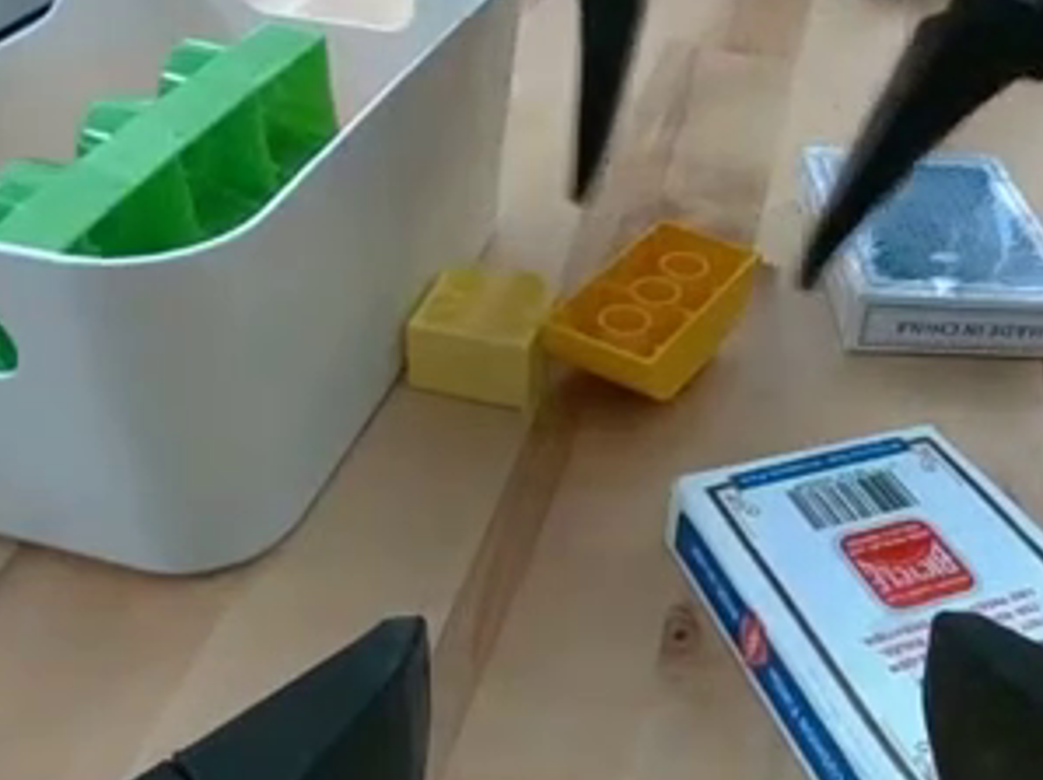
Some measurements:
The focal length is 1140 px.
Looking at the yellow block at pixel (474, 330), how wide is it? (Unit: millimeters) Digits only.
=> 32
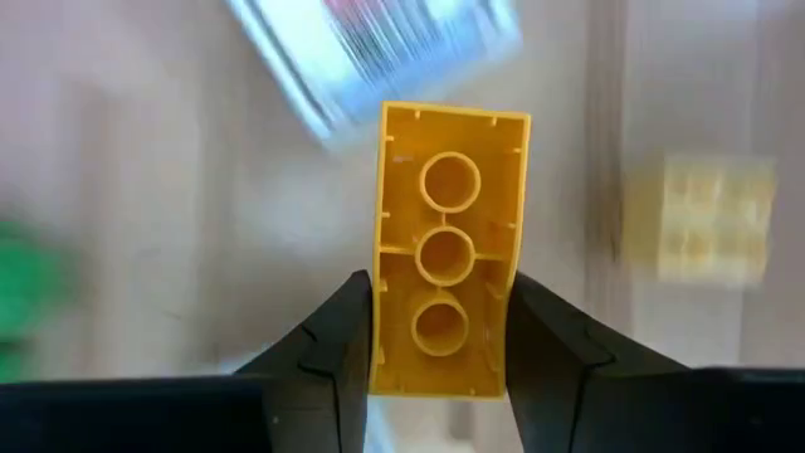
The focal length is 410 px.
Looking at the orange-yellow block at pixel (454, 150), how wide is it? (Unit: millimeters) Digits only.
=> 30
